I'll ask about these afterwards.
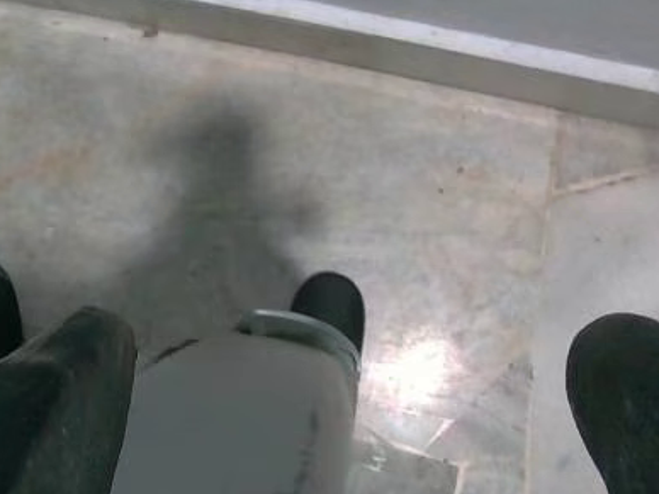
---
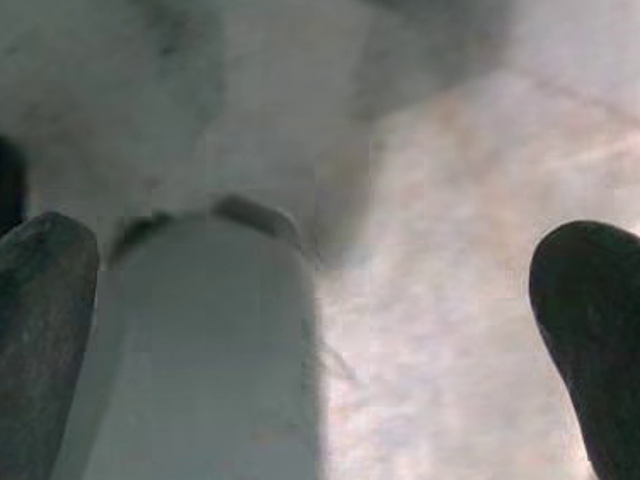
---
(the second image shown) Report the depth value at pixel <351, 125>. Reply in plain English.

Pixel <351, 125> has a depth from the camera of 24.7 inches.

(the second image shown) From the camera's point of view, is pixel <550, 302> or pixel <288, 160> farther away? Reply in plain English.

Comparing pixel <288, 160> with pixel <550, 302>, the object at greater depth is pixel <288, 160>.

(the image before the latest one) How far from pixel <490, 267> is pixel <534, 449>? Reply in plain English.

The distance separating pixel <534, 449> and pixel <490, 267> is roughly 6.7 inches.

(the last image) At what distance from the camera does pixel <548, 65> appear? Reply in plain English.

The camera depth at pixel <548, 65> is 24.8 inches.

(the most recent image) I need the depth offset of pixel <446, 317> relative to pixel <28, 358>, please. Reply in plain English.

Relative to pixel <28, 358>, pixel <446, 317> is further back by 23.3 inches.

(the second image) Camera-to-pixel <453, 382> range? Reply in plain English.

The estimated depth of pixel <453, 382> from the camera is 26.5 inches.

